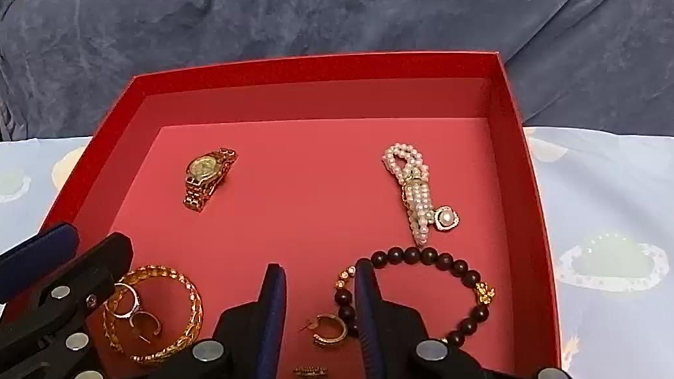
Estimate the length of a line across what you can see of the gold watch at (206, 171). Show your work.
Actual size ≈ 4.2 cm
Endpoints: (183, 202), (224, 148)
Apparent size = sqrt((224 - 183)^2 + (202 - 148)^2) = 68 px
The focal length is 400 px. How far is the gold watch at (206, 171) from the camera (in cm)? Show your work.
Distance = focal length * actual size / apparent size = 400 * 4.2 / 68 = 24.7 cm
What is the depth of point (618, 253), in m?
0.16
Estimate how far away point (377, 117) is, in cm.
25.2
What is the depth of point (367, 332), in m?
0.09
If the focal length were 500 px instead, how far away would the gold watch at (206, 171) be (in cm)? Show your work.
Distance = focal length * actual size / apparent size = 500 * 4.2 / 68 = 30.9 cm
